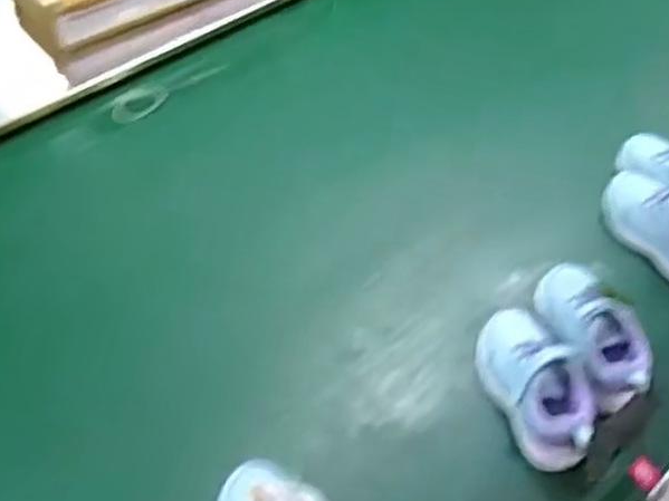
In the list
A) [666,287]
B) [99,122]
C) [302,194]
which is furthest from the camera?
[302,194]

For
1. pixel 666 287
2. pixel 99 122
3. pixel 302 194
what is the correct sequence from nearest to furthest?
pixel 666 287 → pixel 99 122 → pixel 302 194

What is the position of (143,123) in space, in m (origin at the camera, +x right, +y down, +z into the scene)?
(-0.236, -0.159, 1.052)

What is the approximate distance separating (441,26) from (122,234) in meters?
0.587

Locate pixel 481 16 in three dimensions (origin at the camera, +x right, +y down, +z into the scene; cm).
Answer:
(23.5, -37.4, 130.8)

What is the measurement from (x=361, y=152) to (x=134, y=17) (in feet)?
1.235

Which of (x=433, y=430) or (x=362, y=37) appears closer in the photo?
(x=433, y=430)

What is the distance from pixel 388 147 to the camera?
1268 millimetres

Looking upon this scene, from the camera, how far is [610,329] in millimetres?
782

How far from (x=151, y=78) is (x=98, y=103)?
0.244 feet

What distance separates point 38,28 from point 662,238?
0.777m

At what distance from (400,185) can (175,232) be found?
35.6 cm

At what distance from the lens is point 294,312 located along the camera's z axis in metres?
1.194

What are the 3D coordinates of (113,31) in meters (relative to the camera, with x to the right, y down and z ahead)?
(-0.278, -0.277, 1.062)

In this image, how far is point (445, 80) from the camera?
1288 millimetres

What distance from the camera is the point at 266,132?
1169mm

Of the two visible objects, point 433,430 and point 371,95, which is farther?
point 371,95

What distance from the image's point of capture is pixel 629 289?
2.955ft

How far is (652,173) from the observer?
904mm

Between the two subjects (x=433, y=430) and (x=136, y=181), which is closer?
(x=433, y=430)

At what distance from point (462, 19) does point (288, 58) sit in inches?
12.20

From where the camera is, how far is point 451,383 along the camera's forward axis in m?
0.805

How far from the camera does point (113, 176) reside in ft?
3.412
